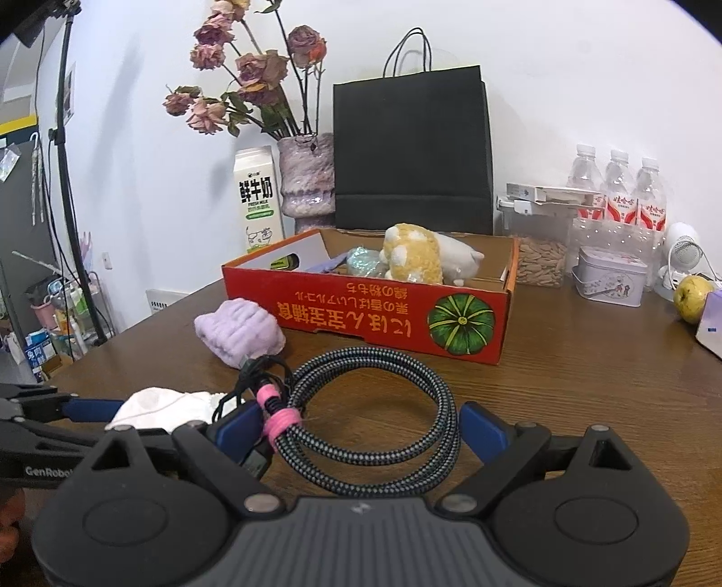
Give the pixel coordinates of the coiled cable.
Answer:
(366, 420)

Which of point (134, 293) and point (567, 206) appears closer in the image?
point (567, 206)

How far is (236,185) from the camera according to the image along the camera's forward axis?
1.719 feet

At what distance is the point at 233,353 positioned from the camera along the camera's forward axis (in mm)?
274

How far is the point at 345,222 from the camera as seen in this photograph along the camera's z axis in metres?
0.540

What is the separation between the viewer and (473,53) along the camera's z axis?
409mm

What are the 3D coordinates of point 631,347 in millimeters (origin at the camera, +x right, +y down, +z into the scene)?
(293, 24, 278)

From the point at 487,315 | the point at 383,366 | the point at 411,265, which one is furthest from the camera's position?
the point at 411,265

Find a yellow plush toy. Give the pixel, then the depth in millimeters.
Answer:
(413, 258), 314 millimeters

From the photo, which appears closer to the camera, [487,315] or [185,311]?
[487,315]

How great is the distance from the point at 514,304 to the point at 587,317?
99 mm

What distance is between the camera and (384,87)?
42.1cm

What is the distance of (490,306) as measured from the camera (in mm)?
257

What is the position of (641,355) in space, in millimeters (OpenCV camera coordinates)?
(295, 31, 264)

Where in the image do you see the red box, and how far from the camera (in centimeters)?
[361,312], 31.5 centimeters

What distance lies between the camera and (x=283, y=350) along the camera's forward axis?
1.092 feet

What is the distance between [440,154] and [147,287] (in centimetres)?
118.7

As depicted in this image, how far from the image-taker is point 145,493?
0.050m

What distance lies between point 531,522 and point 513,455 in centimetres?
2.6

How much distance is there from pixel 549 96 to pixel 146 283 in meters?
1.384
